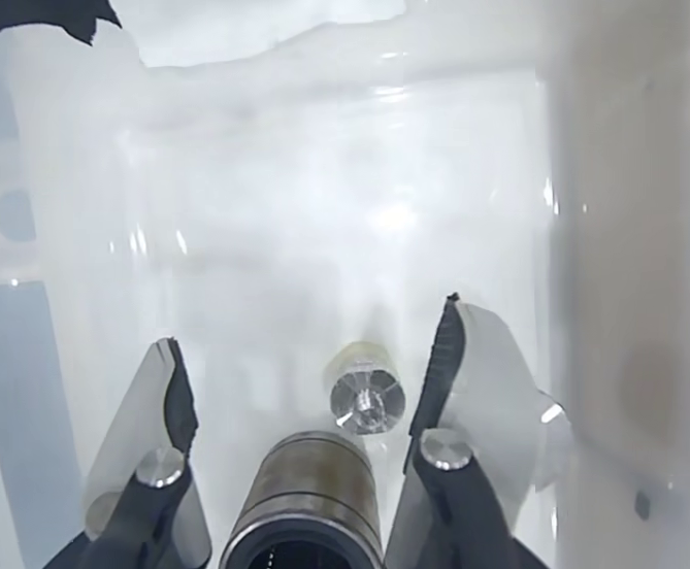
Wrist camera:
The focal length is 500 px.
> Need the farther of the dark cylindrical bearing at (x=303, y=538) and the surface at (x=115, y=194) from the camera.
The surface at (x=115, y=194).
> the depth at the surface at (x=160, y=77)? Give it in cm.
19.8 cm.
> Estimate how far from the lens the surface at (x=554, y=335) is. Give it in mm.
199 mm.
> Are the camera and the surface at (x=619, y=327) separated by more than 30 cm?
No.
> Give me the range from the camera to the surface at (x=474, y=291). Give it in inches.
7.9 in.
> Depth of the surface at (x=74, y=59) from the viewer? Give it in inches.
5.9 in.
